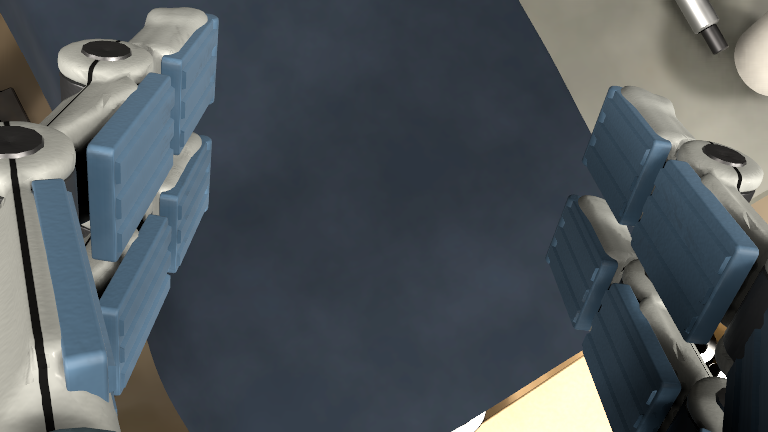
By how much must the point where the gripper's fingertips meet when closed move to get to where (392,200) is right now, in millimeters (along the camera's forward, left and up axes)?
(251, -1, 1)

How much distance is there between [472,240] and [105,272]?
0.990ft

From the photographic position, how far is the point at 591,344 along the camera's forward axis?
14.3cm

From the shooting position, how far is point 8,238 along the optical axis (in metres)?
0.08

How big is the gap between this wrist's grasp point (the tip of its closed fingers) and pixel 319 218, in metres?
0.25

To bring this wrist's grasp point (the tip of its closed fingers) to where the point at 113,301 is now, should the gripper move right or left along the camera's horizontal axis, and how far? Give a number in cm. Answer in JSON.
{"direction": "left", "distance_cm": 4.5}

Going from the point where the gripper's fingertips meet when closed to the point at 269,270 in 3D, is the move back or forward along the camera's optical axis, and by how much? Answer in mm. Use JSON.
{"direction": "forward", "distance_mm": 231}

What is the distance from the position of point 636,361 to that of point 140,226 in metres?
0.09

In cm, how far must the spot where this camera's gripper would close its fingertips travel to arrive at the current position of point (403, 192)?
25.2

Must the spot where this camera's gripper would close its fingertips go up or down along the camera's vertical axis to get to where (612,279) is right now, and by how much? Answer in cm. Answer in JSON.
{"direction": "down", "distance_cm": 2.1}

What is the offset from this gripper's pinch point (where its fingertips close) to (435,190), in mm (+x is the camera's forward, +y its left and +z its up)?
(255, -26, 7)

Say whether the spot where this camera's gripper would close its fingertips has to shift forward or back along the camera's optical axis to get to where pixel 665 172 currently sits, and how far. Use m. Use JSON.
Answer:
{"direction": "back", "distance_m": 0.025}

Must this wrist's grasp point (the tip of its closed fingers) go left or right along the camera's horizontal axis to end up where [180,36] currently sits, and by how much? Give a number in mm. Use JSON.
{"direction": "left", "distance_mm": 41}

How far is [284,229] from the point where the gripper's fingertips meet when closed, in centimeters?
24.5

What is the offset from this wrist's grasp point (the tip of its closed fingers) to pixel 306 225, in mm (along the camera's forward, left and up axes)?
(241, 46, -13)

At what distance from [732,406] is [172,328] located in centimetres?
32.5

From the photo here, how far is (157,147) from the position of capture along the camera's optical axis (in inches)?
4.39

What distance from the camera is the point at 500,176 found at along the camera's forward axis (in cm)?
41.1

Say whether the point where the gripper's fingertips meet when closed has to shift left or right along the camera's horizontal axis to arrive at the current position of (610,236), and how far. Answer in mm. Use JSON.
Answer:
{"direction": "right", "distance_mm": 46}

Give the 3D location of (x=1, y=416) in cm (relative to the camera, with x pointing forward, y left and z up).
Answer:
(6.1, 3.3, -1.7)
